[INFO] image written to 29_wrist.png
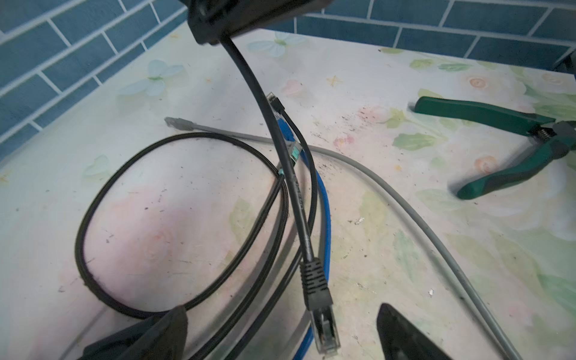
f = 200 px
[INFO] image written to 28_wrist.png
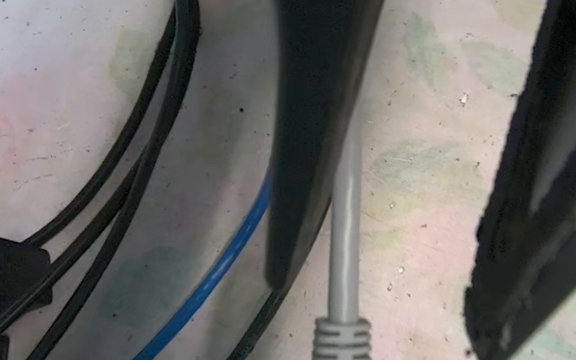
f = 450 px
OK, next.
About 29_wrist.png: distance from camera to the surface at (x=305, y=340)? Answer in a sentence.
Seen from the camera, the surface at (x=305, y=340) lies at a depth of 15.0cm.
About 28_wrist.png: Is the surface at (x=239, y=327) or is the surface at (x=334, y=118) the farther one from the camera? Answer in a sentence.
Comparing the surface at (x=334, y=118) and the surface at (x=239, y=327), the more distant object is the surface at (x=239, y=327).
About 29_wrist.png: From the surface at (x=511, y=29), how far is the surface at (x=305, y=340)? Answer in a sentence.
The straight-line distance between the surface at (x=511, y=29) and the surface at (x=305, y=340) is 52.8cm.
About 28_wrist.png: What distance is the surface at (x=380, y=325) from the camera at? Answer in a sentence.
The distance between the lens and the surface at (x=380, y=325) is 19.4cm.
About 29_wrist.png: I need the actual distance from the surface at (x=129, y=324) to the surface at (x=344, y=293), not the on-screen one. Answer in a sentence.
In the real scene, the surface at (x=129, y=324) and the surface at (x=344, y=293) are separated by 19.1cm, point to point.
